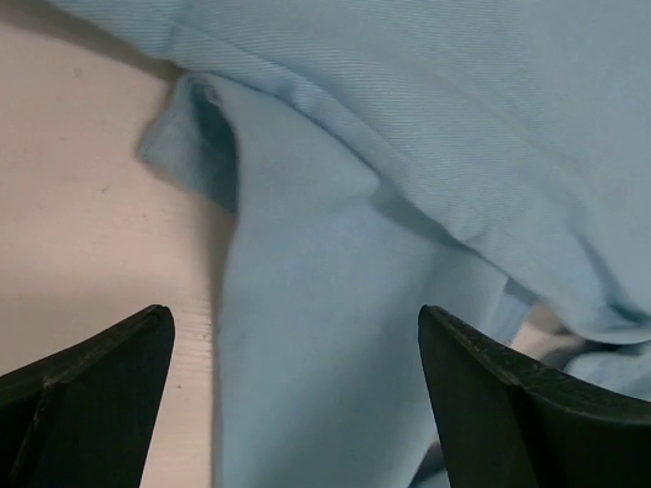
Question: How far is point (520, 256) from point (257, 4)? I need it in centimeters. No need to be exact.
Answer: 19

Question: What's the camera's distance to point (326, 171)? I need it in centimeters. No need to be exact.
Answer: 22

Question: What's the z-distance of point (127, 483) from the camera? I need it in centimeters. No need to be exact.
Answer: 11

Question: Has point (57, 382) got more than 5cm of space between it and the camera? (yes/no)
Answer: Yes

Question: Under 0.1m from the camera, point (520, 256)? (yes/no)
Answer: No

